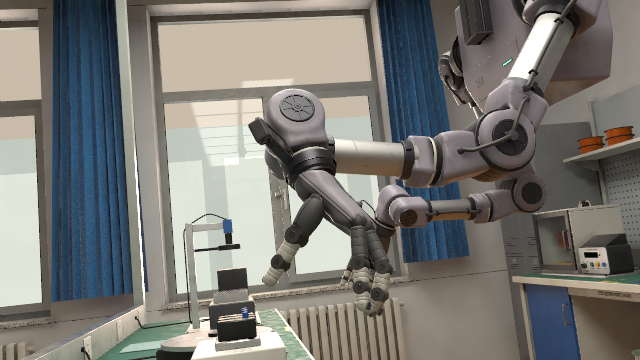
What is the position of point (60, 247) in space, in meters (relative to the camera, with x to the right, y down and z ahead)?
(-1.739, 0.452, 3.713)

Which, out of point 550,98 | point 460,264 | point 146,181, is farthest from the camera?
point 460,264

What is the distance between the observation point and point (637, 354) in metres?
2.757

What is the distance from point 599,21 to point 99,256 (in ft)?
11.446

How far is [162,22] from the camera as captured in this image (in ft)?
14.629

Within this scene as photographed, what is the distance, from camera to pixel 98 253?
147.96 inches

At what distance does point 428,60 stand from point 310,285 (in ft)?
6.502

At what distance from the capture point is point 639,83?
336.3 cm

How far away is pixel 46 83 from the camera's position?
406.3 centimetres

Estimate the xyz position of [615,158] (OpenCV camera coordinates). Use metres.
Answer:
(1.911, -0.139, 3.584)

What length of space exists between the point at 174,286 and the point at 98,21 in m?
2.014

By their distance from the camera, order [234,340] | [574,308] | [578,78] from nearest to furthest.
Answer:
[234,340], [578,78], [574,308]

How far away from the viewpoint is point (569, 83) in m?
1.041

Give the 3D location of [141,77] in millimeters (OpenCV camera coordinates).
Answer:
(-1344, -771, 4171)

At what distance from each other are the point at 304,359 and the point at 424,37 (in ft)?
10.948

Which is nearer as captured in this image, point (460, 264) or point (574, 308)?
point (574, 308)

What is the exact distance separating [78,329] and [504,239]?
10.417ft

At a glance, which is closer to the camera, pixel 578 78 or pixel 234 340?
pixel 234 340

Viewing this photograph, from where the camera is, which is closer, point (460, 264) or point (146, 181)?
point (146, 181)

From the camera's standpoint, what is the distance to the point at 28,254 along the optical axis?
12.162 m

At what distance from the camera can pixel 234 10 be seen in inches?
177.24

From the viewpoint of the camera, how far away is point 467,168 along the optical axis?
772 mm

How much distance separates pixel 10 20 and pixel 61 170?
1.424 metres
